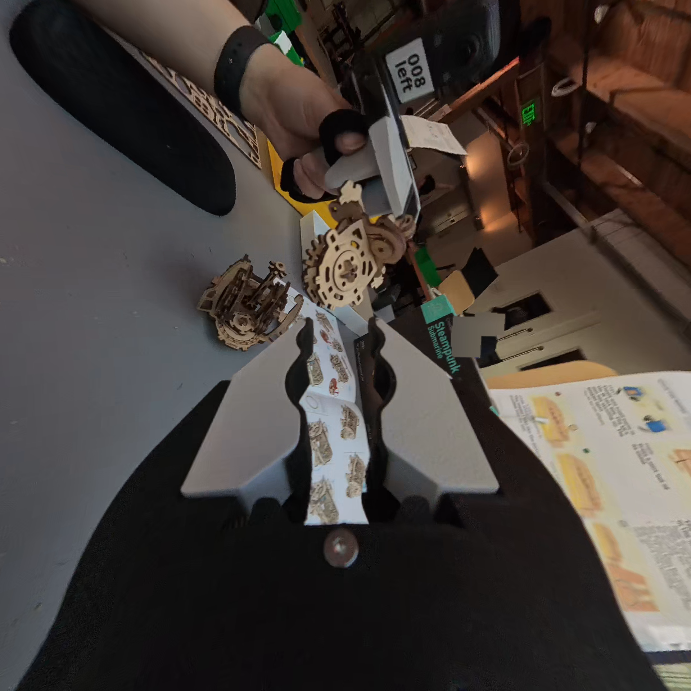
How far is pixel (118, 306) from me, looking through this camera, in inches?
about 7.8in
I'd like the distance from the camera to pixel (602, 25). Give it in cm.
about 329.1cm
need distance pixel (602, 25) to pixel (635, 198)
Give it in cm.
about 198.5cm
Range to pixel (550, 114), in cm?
about 438.7cm
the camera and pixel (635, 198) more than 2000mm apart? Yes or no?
yes
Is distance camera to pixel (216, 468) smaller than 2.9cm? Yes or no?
no
